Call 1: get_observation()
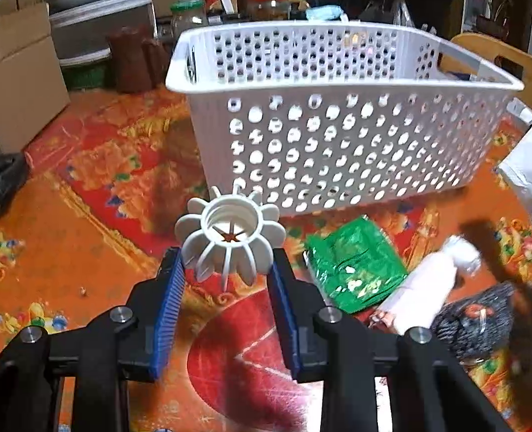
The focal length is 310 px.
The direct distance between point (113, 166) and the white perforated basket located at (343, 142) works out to 0.25 m.
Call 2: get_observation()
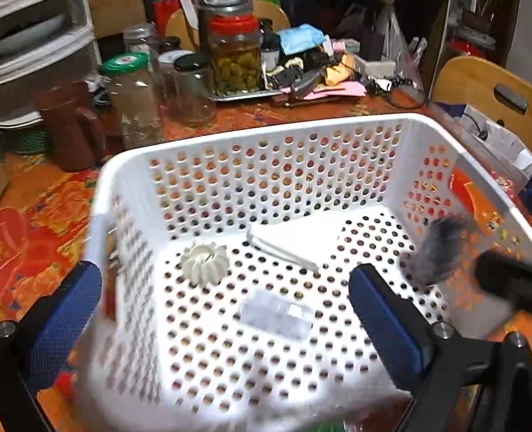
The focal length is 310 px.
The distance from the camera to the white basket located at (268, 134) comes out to 0.25 m.
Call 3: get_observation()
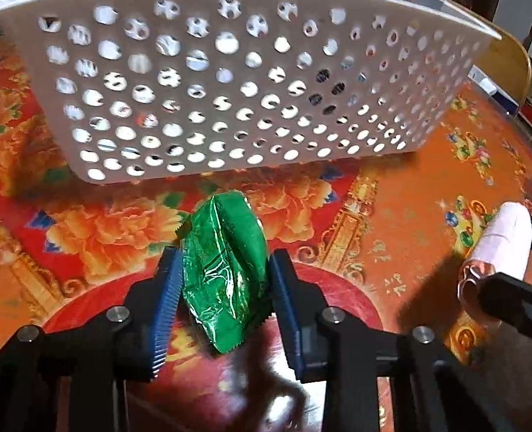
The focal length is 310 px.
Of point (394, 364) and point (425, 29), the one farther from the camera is point (425, 29).
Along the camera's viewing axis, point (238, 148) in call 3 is 0.17 m out.
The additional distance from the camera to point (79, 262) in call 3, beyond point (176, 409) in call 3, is 0.03 m.
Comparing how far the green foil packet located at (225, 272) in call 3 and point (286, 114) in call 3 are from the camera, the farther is point (286, 114) in call 3.
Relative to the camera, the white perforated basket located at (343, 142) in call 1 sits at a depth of 0.19 m.
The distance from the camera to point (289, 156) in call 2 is 0.27 m.
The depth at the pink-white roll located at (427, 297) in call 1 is 0.17 m.
